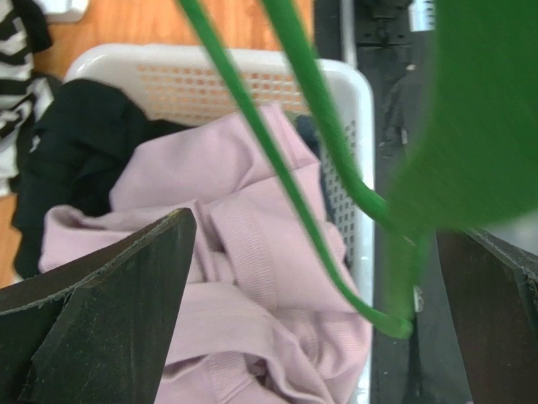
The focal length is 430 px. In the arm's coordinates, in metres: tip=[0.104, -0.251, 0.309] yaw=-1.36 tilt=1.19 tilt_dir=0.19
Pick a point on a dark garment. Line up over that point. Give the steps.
Dark garment: at (76, 154)
Spot straight below the gripper: (306, 263)
Gap right in the image ≈ -0.191 m
Gap up in the image ≈ 0.090 m
Image right, in the arm's axes = (cos(yaw), sin(yaw)) = (cos(-1.36), sin(-1.36)) = (0.209, -0.978)
Image up, in the arm's axes = (-sin(yaw), cos(yaw)) = (0.978, 0.209)
Move = gap right * image right + gap up * image up = -0.191 * (0.209, -0.978) + 0.090 * (0.978, 0.209) = (0.048, 0.206) m
Target = tip + move = (0.104, -0.251) + (0.048, 0.206) = (0.152, -0.045) m
Distance to move = sqrt(0.048^2 + 0.206^2) = 0.212 m
Lined up before moving (within 0.02 m)? 0.212 >= 0.02, so no
